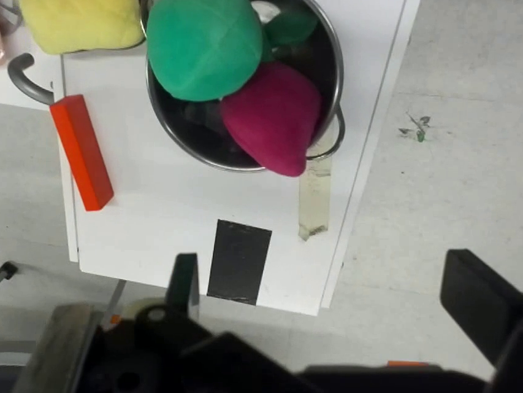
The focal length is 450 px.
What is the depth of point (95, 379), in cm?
10.2
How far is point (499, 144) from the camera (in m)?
1.105
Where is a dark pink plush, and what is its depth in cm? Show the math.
Position in the image: (273, 114)
Endpoints: (246, 152), (313, 85)
Span in pixels = √((313 − 246)² + (152 − 85)²) = 95 px
True span ≈ 5.7 cm
Depth = focal length × true span ÷ span in pixels = 450 × 5.7 ÷ 95 = 27.0 cm
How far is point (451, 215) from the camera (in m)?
1.208
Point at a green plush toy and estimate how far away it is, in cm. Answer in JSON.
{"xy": [205, 49], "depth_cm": 22.5}
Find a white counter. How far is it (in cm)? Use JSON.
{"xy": [151, 234], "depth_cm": 40.9}
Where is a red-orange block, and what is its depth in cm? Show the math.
Position in the image: (83, 153)
Endpoints: (64, 97), (101, 208)
Span in pixels = √((101 − 64)² + (208 − 97)²) = 117 px
True span ≈ 9.1 cm
Depth = focal length × true span ÷ span in pixels = 450 × 9.1 ÷ 117 = 35.0 cm
